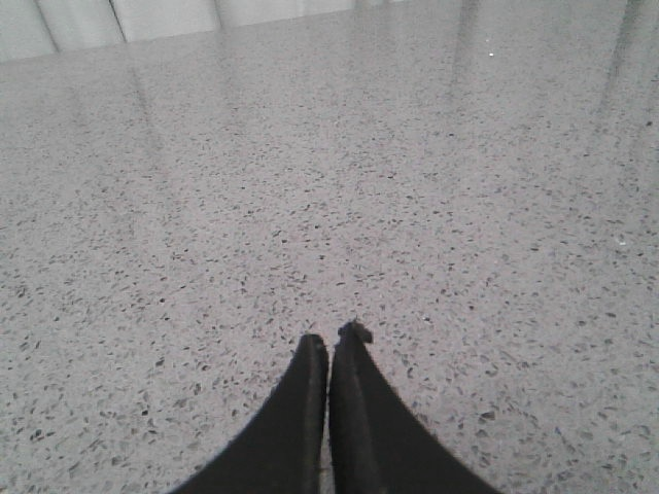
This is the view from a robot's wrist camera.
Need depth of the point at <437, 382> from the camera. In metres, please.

0.161m

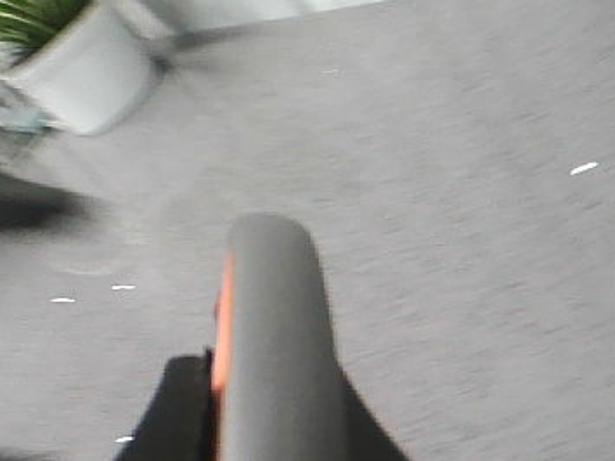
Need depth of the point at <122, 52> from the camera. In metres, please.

1.059m

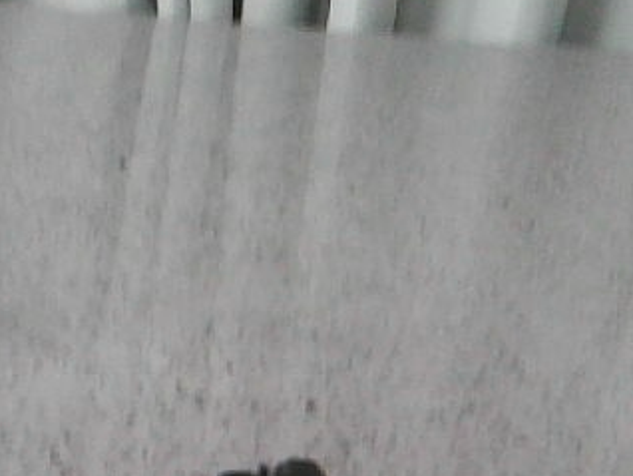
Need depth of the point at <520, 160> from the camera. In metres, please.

0.455m

